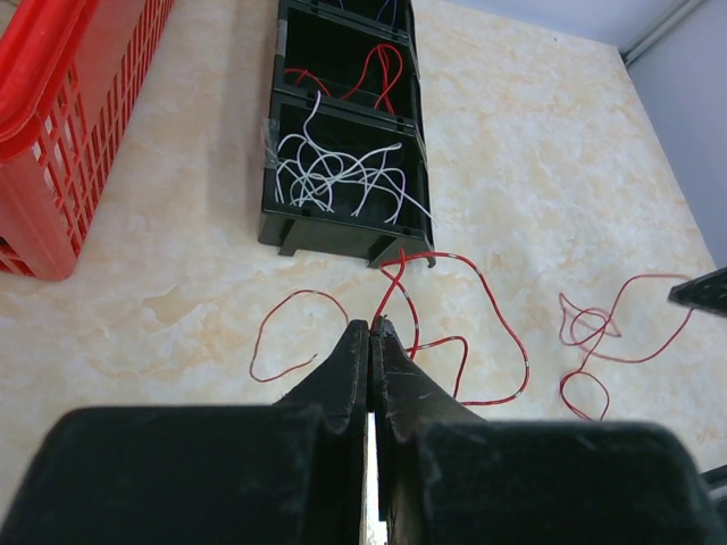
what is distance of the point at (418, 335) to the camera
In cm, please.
The z-distance from the camera to the point at (418, 335) is 44.2 centimetres.
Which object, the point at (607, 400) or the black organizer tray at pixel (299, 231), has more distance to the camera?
Between the black organizer tray at pixel (299, 231) and the point at (607, 400), the one that lies farther from the camera is the point at (607, 400).
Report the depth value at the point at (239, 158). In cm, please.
The depth of the point at (239, 158) is 43.8 centimetres.
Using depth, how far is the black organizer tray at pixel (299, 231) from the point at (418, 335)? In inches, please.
The black organizer tray at pixel (299, 231) and the point at (418, 335) sit about 6.3 inches from each other.
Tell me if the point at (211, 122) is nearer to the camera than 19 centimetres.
No
